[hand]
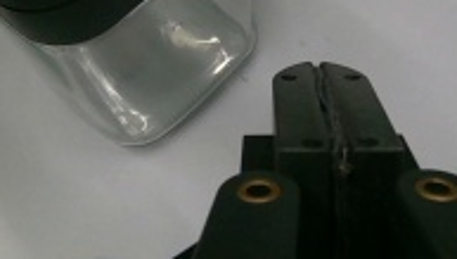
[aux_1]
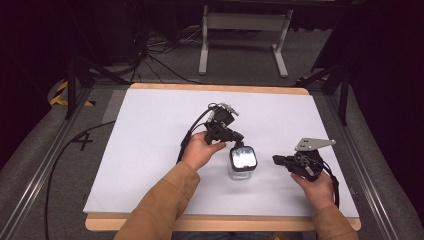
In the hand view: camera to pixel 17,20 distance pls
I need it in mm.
124
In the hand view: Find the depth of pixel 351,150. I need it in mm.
75
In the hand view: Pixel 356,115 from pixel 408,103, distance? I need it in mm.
110
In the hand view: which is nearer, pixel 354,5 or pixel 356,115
pixel 356,115
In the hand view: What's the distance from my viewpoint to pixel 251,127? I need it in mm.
190
